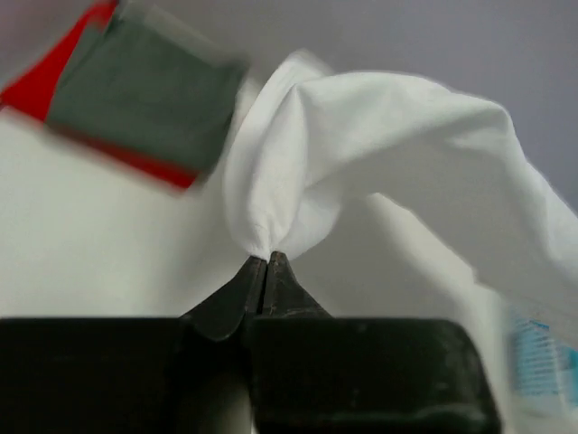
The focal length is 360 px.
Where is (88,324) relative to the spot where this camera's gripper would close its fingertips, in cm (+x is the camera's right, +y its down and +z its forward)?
(-1.4, -0.6, -11.4)

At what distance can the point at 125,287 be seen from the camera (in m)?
0.435

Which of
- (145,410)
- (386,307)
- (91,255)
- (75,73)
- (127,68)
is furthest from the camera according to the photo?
(386,307)

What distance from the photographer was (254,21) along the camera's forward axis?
0.561m

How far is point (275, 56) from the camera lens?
23.48 inches

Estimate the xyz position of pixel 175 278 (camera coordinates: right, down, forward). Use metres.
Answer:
(-0.140, 0.076, 0.466)

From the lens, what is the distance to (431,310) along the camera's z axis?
0.627m

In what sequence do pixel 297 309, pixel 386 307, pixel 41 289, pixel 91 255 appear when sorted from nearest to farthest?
pixel 297 309 < pixel 41 289 < pixel 91 255 < pixel 386 307

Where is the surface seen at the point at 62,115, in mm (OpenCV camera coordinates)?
(-277, -133, 443)

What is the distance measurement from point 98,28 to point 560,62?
2.128ft

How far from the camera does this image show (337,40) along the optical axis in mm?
542

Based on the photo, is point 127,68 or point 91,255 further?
point 127,68

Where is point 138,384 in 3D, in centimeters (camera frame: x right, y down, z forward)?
(-1.3, 1.5, 3.1)

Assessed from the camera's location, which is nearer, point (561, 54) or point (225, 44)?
point (561, 54)

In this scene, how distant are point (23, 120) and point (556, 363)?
903mm

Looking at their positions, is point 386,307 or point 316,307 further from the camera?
point 386,307

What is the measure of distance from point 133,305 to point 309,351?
448mm

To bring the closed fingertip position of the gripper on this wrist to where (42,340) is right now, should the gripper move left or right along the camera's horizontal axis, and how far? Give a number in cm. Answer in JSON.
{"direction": "left", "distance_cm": 1.8}

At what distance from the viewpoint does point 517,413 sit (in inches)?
24.25

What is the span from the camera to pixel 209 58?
0.628 m

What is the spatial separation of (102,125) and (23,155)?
104 mm

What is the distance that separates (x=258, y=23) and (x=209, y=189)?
277 mm

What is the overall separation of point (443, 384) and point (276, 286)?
0.074 m

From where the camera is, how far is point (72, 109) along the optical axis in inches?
17.68

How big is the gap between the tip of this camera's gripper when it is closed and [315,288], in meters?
0.407

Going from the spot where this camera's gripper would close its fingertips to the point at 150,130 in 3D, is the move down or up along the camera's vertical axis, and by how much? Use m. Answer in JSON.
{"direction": "up", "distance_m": 0.139}

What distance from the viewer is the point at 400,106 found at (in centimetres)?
23.2
